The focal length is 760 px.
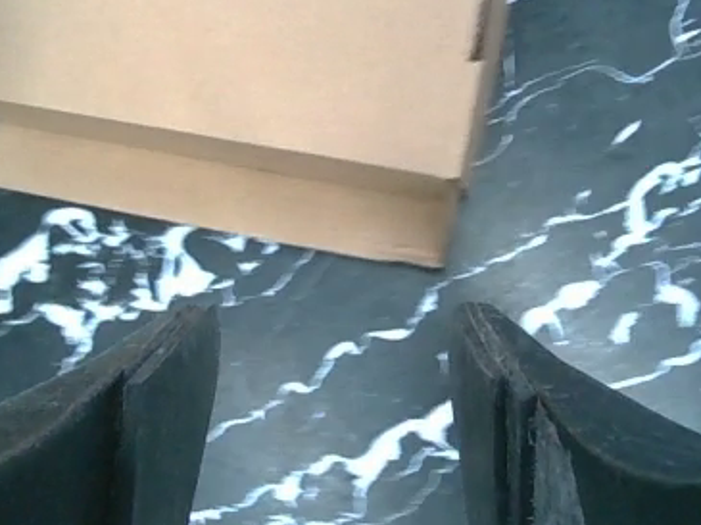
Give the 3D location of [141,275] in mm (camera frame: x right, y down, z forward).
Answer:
(-81, 5, 297)

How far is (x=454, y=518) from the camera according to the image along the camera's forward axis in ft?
0.868

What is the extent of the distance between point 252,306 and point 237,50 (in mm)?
93

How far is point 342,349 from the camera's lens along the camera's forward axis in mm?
278

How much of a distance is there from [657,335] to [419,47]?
12.8 cm

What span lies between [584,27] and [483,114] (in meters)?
0.050

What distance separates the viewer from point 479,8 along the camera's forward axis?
249mm

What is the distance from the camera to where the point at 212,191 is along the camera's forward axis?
0.286m

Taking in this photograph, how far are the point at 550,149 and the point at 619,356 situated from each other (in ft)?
0.253

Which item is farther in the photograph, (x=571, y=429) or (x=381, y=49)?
(x=381, y=49)

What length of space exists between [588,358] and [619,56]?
0.109m

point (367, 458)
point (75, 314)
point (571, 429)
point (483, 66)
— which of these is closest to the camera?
point (571, 429)

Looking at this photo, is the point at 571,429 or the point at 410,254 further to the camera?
the point at 410,254

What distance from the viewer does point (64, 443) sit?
0.269ft

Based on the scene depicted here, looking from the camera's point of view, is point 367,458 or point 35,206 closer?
point 367,458

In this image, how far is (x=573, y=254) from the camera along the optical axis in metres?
0.265

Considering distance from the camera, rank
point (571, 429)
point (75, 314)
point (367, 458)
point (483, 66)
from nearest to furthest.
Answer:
point (571, 429), point (483, 66), point (367, 458), point (75, 314)

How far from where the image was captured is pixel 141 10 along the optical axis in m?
0.272

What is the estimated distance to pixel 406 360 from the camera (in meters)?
0.273

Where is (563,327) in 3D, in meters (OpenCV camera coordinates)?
(0.075, 0.023, 0.264)

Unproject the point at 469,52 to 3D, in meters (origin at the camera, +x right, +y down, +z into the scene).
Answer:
(0.040, -0.070, 0.247)

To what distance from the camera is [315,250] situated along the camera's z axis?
0.284 meters

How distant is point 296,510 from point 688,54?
0.709 feet
